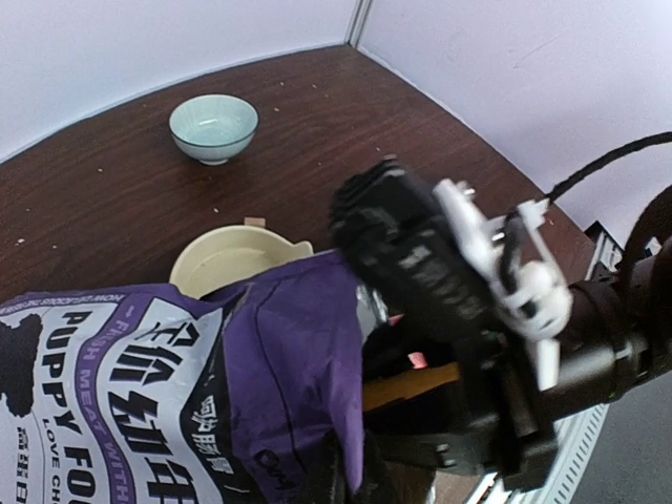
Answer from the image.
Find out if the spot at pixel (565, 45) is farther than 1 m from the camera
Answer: No.
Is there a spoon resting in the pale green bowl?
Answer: No, there isn't.
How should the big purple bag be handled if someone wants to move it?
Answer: Grip it firmly and keep its weight supported so that it doesn't slip or spill.
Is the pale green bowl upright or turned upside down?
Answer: It is upright, with its open side facing up.
